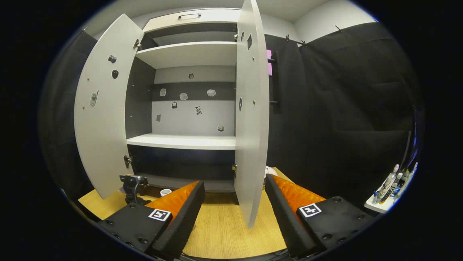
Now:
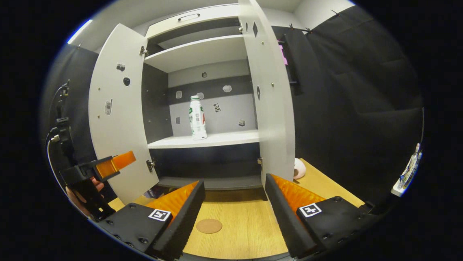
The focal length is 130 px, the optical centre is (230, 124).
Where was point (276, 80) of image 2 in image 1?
[258, 96]
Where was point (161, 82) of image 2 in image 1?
[148, 77]
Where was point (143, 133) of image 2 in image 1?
[123, 128]
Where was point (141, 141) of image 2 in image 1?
[121, 136]
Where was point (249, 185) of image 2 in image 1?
[223, 189]
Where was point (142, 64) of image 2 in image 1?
[133, 58]
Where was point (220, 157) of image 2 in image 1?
[195, 159]
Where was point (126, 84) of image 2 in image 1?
[114, 77]
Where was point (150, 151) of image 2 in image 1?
[128, 146]
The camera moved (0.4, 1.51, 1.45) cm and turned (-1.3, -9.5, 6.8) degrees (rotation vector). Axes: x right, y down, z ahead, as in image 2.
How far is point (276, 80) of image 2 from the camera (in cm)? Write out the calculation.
Match in image 1: (258, 96)
Lens distortion: too large to triangulate
Estimated depth ≈ 18.5 cm
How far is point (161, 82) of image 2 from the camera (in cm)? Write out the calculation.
Match in image 1: (148, 77)
Lens distortion: too large to triangulate
Estimated depth ≈ 66.0 cm
